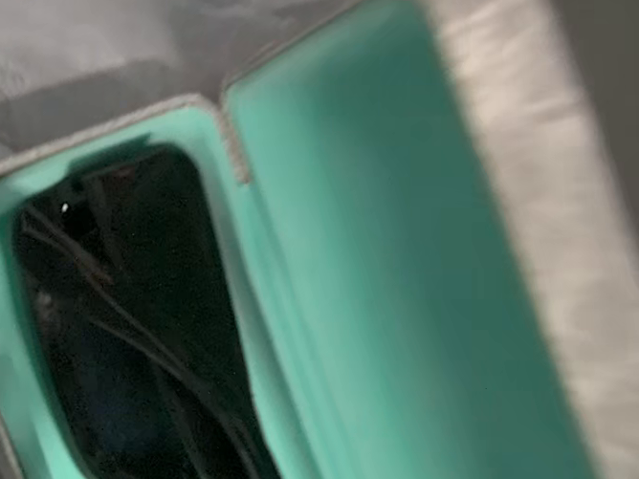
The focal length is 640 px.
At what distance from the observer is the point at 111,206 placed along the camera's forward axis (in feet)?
0.386

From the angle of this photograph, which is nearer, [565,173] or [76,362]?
[565,173]

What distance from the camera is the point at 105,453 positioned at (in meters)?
0.117

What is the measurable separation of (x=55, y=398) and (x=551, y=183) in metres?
0.087

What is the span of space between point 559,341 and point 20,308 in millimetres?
86

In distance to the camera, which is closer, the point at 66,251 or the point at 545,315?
the point at 545,315

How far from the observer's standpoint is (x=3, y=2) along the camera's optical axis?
122 millimetres

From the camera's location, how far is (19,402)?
11.1 cm

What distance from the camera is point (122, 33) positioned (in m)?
0.140

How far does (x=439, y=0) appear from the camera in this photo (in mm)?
80

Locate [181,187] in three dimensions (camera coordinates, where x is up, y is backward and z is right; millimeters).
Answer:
(9, -124, -28)

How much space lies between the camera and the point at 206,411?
0.124 m

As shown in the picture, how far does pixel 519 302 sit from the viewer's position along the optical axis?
88 millimetres

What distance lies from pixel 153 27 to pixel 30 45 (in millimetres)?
31

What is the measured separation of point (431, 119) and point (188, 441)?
7.3 cm

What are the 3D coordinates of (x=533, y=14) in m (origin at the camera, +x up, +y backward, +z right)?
(0.025, -0.085, 0.024)

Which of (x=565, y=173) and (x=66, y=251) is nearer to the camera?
(x=565, y=173)

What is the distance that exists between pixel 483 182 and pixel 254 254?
58mm

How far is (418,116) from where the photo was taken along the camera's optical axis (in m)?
0.088

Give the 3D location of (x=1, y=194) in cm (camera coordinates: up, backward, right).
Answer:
(0.8, -11.1, -6.0)

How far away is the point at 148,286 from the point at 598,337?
0.072 m
